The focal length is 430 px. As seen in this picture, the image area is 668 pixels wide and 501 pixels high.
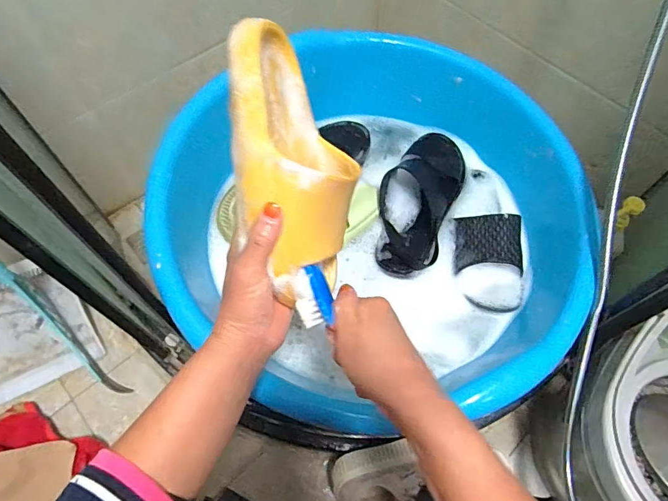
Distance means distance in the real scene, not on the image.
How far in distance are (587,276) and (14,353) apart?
1001mm

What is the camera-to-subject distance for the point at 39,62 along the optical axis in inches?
26.20

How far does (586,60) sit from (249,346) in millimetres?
798

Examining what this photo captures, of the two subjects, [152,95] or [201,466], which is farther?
[152,95]

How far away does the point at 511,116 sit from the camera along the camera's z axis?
65.7 cm

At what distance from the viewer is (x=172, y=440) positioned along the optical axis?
0.30 metres

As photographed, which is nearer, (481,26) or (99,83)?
(99,83)

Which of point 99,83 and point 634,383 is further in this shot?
point 99,83

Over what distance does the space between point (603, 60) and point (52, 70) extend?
3.014 feet

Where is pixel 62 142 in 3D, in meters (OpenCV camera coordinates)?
(-0.491, -0.195, 0.797)

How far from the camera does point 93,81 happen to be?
757 millimetres

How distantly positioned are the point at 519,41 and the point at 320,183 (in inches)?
29.50

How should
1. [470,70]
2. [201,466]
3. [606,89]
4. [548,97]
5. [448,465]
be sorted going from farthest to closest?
[548,97]
[606,89]
[470,70]
[201,466]
[448,465]

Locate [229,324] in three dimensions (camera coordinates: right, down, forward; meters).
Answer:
(-0.081, 0.057, 0.337)

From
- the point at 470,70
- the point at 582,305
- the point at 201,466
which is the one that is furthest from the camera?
the point at 470,70

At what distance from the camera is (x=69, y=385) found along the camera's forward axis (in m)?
0.81

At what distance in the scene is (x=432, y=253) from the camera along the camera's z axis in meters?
0.63

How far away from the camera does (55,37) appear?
658mm

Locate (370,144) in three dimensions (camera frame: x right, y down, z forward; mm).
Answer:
(66, -186, 754)

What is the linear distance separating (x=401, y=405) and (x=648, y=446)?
1.575 feet

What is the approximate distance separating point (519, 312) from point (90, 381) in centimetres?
76.8

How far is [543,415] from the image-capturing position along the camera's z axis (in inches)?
29.89

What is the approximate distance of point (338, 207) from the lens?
0.36m
